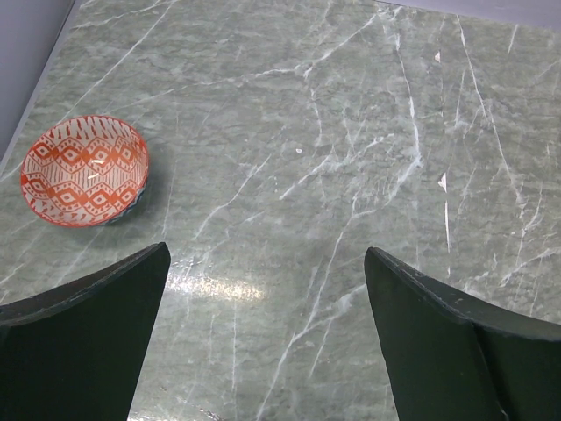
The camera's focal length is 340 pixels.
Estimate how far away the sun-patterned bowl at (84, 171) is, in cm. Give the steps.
Real span ≈ 11.1 cm
Opposite edges: (84, 116), (84, 225)
Apparent span = 225 − 116 = 109 px
Depth = focal length × real span ÷ apparent span = 340 × 11.1 ÷ 109 = 34.6 cm
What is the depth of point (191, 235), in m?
0.37
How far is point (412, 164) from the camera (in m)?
0.41
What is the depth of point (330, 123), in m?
0.43
